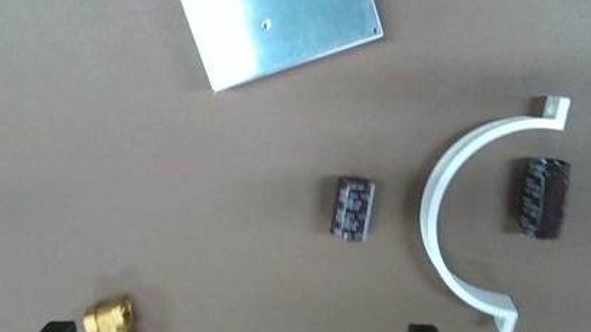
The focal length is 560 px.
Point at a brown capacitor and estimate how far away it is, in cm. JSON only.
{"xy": [542, 197], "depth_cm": 43.5}
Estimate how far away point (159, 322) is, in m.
0.485
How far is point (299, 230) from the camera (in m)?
0.469
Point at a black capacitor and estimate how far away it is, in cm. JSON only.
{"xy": [352, 208], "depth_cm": 43.7}
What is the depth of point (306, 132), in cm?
45.5
